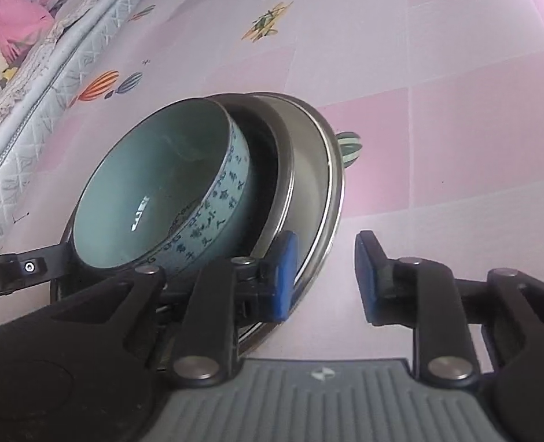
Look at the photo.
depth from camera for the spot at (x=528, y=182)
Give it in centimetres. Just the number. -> 18.4
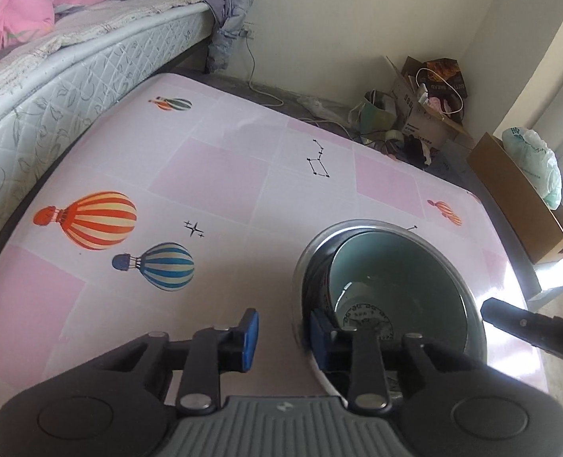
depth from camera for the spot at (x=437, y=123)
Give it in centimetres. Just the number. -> 121.5
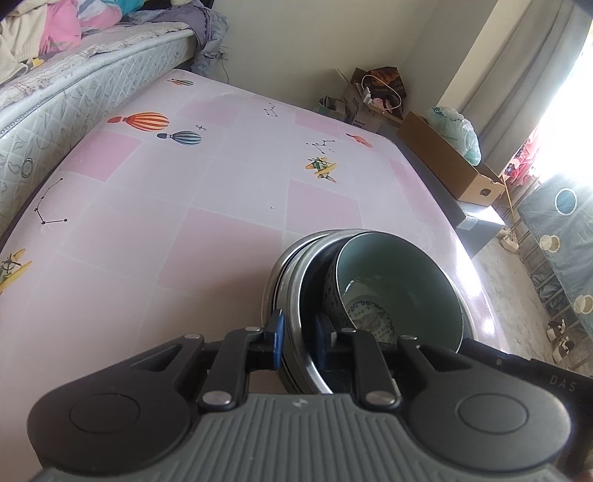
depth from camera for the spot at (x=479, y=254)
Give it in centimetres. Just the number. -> 150.8
